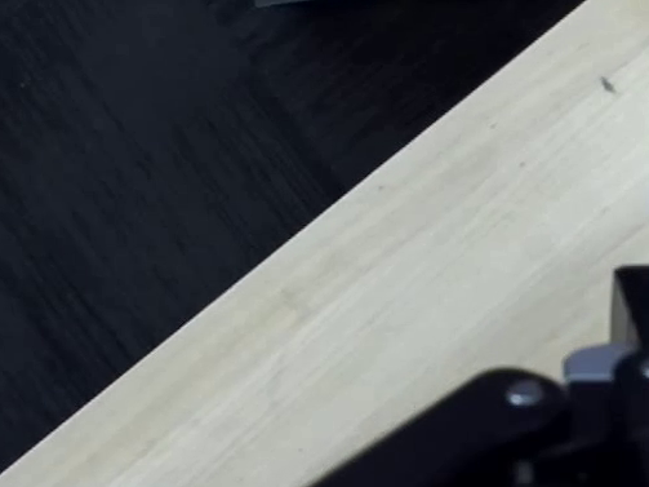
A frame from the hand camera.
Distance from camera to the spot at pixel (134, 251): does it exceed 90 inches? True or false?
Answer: False
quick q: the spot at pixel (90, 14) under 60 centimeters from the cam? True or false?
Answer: False
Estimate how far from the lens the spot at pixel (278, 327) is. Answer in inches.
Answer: The camera is 12.4 inches from the spot at pixel (278, 327).
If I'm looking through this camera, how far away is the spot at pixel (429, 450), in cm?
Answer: 10.8 centimeters from the camera.
